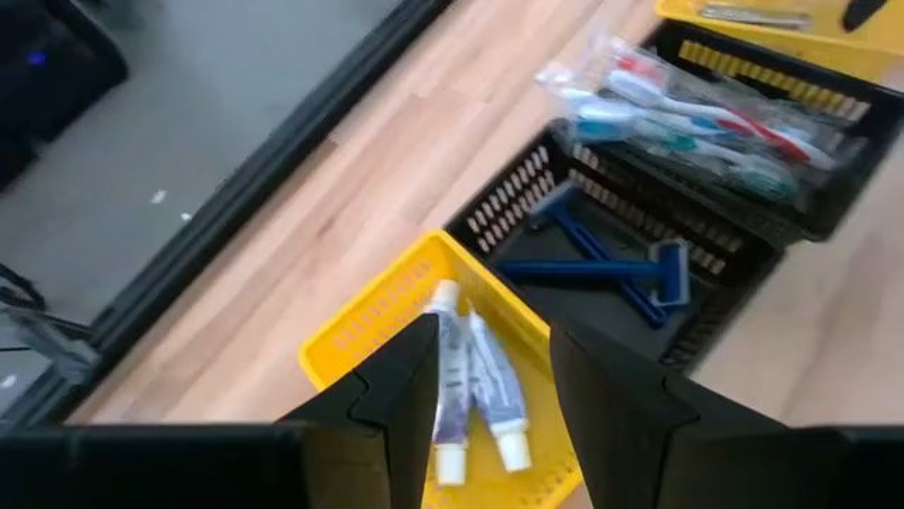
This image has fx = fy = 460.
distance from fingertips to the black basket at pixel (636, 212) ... 0.223 m
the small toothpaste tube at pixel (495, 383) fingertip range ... 0.154 m
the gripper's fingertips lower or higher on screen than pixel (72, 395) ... higher
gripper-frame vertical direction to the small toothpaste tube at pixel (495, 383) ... down
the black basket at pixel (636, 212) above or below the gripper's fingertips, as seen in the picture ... above
